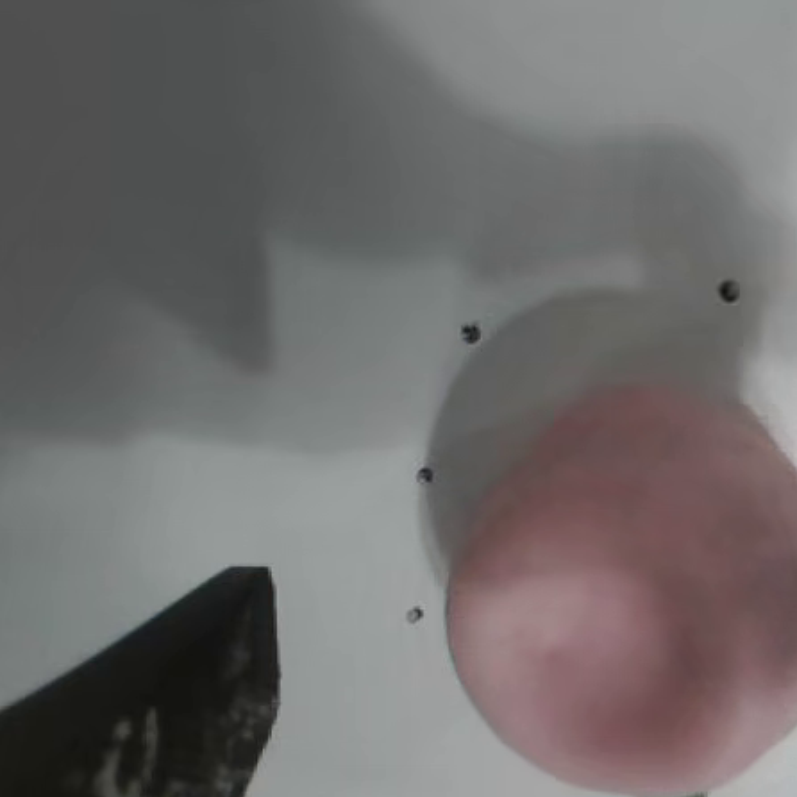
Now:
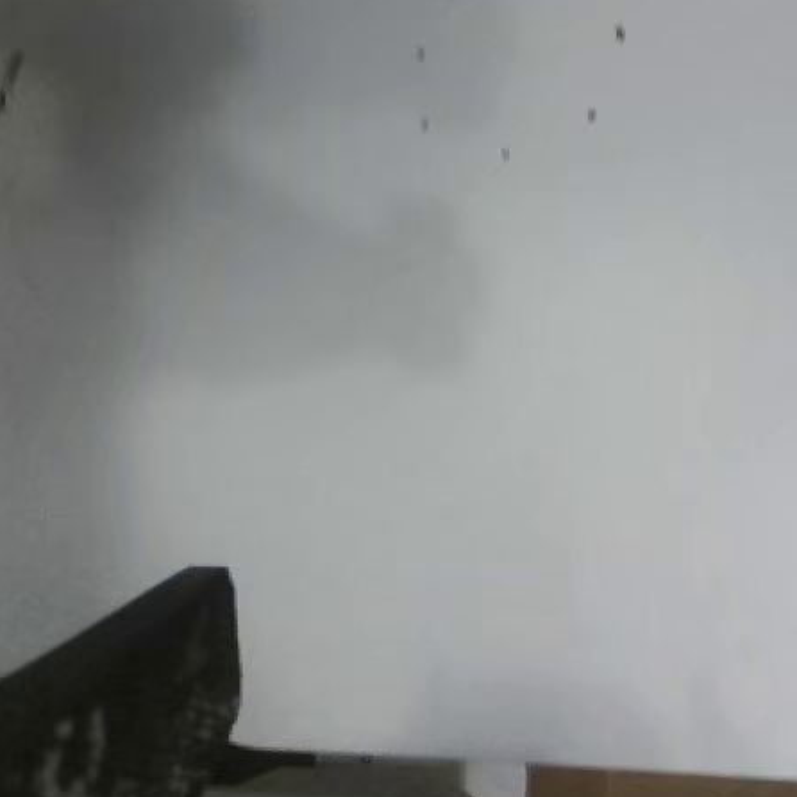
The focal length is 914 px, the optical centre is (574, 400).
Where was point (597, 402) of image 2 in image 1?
out of view
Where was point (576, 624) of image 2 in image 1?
out of view
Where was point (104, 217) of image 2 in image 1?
out of view
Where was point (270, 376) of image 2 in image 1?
out of view
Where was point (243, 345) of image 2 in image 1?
out of view
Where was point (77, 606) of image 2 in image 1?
out of view
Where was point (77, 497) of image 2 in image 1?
out of view
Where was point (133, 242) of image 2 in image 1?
out of view
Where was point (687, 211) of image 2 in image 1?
out of view
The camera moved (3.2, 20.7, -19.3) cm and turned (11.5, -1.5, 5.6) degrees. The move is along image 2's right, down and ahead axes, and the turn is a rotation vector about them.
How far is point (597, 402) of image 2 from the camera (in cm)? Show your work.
Same point in image 1: out of view, so can't triangulate
Depth by eye ≈ 35.7 cm
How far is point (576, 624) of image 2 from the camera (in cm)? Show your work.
Same point in image 1: out of view, so can't triangulate
Depth by eye ≈ 35.4 cm
